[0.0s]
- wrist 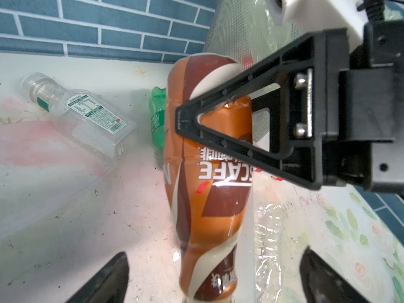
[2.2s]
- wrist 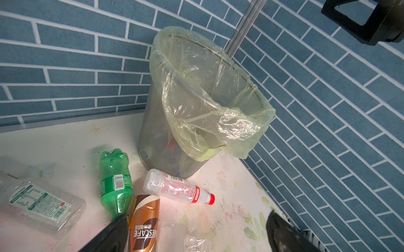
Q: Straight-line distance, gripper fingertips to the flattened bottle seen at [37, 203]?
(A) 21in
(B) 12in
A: (B)
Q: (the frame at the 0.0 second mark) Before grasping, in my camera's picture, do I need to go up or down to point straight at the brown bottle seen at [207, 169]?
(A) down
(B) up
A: (B)
